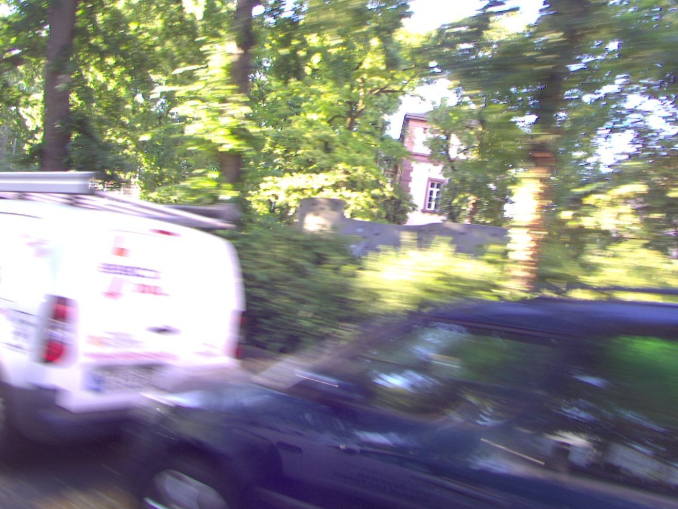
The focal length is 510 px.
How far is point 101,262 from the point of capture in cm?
350

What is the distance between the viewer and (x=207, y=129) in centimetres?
792

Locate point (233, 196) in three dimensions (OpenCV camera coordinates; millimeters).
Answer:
(-1702, -906, 8369)

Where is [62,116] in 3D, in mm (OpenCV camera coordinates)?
(-6180, -2958, 11728)

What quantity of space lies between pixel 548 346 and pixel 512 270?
529 centimetres

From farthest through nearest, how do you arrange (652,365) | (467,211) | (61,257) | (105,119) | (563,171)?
(467,211) → (105,119) → (563,171) → (61,257) → (652,365)

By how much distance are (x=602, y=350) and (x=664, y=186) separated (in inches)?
567

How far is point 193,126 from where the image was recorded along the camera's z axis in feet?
26.4

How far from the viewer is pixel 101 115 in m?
12.9

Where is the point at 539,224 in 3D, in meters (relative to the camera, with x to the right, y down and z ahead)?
(2.69, -0.39, 6.68)

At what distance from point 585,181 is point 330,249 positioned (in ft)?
25.9

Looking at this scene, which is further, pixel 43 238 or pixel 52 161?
pixel 52 161

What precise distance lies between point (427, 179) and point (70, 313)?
3725 cm

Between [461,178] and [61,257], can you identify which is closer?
[61,257]

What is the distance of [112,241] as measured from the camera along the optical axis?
3597 mm

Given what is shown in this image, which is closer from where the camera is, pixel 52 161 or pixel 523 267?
pixel 523 267

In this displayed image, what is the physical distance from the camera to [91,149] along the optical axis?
1131cm

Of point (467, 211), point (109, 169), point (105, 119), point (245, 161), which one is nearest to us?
point (245, 161)

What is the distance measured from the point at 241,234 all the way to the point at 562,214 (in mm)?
8190

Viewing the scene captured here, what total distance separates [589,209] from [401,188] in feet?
72.3

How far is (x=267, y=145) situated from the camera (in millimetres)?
9009

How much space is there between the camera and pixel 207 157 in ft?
27.5

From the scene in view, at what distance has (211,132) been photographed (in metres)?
8.58
